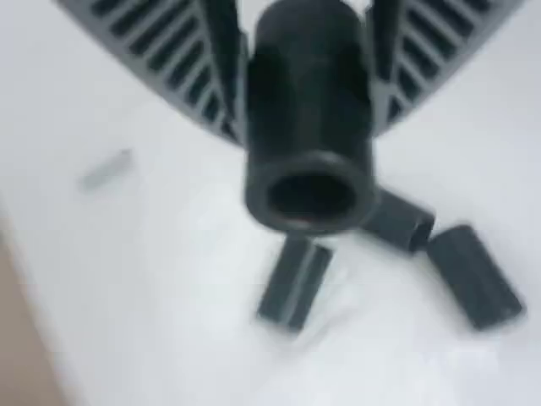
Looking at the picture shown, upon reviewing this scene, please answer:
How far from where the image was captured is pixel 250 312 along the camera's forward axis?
0.989 ft

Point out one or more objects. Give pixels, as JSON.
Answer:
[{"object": "black sleeve", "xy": [308, 182]}]
